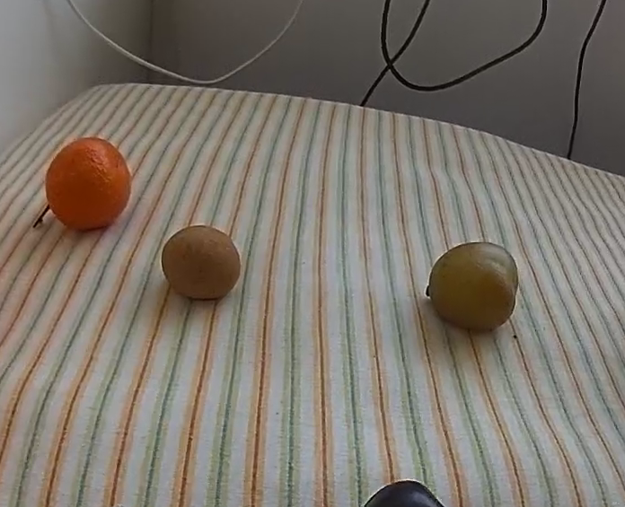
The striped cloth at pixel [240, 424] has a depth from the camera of 146 millimetres.
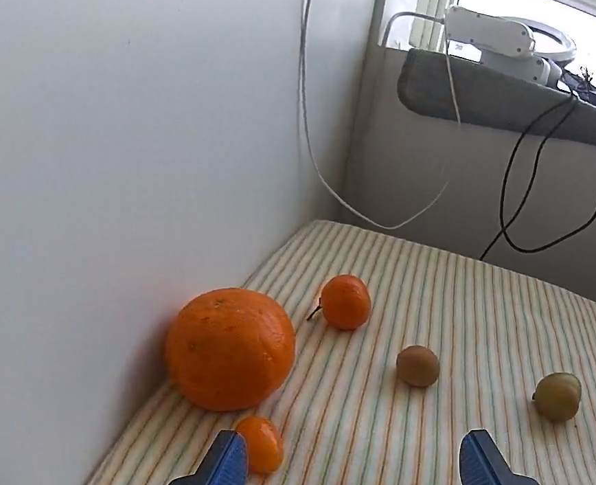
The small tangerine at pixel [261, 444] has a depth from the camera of 178 millimetres.
